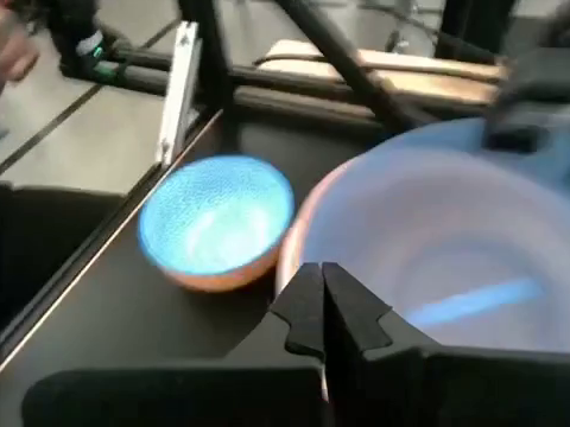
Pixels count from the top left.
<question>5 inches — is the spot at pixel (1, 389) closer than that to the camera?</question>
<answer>Nope</answer>
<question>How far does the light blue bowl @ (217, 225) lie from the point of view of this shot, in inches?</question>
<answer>Depth: 13.6 inches.</answer>
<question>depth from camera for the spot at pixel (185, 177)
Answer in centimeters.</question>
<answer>The depth is 33.5 centimeters.</answer>
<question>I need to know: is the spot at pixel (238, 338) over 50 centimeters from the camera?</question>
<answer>Nope</answer>
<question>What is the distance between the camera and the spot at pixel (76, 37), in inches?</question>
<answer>I'd estimate 20.1 inches.</answer>
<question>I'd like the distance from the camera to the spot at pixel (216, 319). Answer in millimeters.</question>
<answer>The camera is 305 millimeters from the spot at pixel (216, 319).</answer>
